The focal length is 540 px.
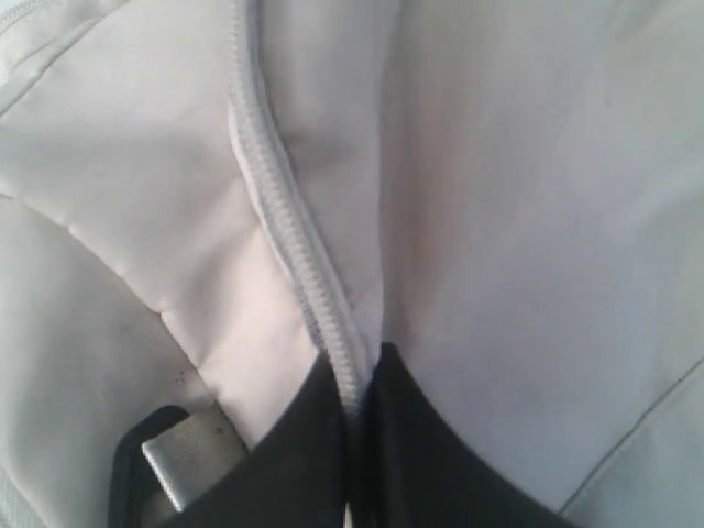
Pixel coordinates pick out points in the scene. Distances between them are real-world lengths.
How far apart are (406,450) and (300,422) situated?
0.057ft

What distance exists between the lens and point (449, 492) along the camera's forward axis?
0.07 meters

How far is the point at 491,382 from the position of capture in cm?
17.2

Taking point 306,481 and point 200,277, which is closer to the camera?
point 306,481

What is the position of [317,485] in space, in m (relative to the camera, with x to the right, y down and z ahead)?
(-0.004, 0.031, 0.068)

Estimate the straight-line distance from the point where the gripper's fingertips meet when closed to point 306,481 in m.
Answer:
0.05

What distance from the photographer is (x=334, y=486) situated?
0.07 meters

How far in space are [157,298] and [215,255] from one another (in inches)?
0.76

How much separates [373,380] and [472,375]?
0.269ft

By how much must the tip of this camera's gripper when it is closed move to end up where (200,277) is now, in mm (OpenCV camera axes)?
(-44, -21, 34)

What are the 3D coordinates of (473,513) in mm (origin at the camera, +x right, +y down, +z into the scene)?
(14, 31, 62)

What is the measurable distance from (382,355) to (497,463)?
0.281 ft

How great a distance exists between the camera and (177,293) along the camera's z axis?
0.496ft

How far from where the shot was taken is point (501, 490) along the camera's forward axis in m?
0.07

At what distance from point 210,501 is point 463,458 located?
0.111 ft

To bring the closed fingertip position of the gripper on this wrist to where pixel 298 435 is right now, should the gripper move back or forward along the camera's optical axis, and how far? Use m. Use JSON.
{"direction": "back", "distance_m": 0.039}

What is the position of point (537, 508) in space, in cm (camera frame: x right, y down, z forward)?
(2.1, 3.1, 6.3)

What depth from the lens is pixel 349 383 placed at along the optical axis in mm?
98

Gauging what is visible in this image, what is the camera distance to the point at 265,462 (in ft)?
0.24

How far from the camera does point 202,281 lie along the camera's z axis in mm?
153

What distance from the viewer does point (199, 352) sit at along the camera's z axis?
0.15m
